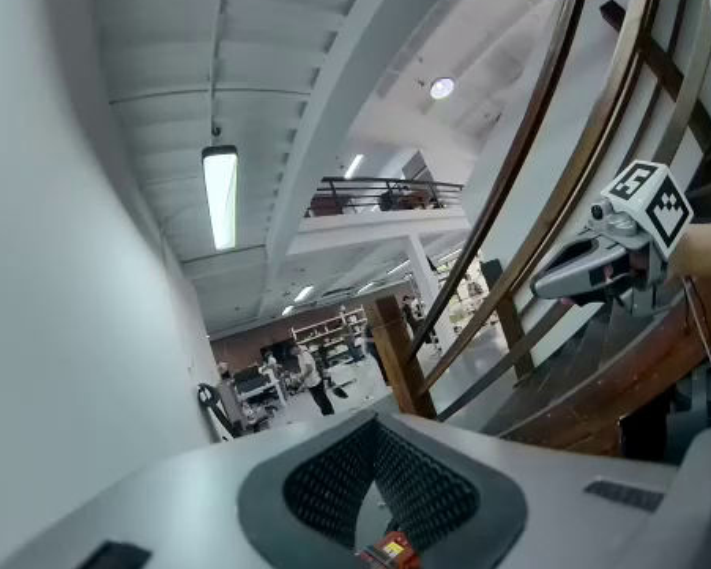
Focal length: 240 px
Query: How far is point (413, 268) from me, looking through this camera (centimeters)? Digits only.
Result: 434.5
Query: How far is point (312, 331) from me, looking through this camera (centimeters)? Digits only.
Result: 630.7
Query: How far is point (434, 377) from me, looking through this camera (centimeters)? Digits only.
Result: 113.1
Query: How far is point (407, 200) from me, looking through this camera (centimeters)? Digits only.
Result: 505.4
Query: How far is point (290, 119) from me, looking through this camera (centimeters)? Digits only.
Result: 141.7
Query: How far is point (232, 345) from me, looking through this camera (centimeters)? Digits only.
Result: 561.2
